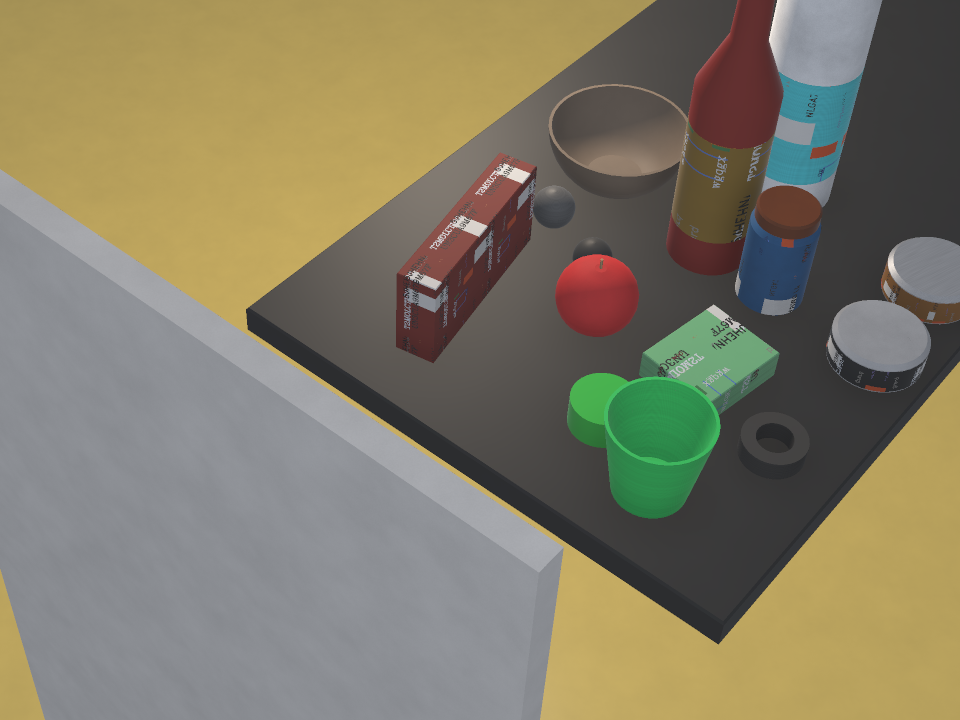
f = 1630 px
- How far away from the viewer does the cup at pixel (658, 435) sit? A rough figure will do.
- about 4 feet
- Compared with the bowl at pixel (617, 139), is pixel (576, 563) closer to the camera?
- no
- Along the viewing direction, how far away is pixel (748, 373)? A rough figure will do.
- about 4 feet
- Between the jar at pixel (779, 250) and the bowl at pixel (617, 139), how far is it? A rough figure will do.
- about 1 foot
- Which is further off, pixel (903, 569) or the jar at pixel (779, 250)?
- pixel (903, 569)
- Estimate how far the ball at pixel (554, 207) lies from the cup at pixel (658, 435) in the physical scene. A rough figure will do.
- about 1 foot
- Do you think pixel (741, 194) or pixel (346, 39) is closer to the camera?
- pixel (741, 194)
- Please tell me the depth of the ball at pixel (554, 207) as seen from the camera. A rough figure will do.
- about 5 feet
